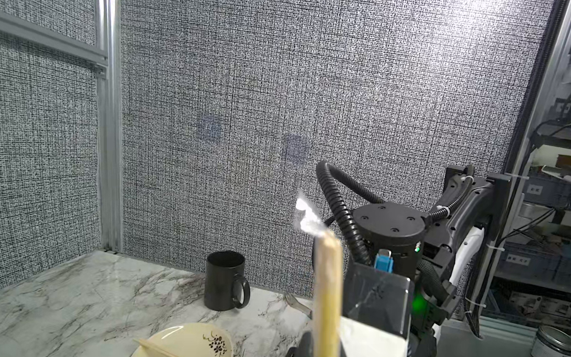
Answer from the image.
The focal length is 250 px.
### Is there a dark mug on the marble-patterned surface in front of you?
Yes, a dark mug is standing on the marble-patterned surface.

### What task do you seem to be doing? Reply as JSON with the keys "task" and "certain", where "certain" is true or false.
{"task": "handling a pale wooden-looking stick near tableware", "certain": false}

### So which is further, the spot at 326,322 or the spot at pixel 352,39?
The spot at pixel 352,39.

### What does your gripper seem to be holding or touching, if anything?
Apparently a pale, wooden-looking stick

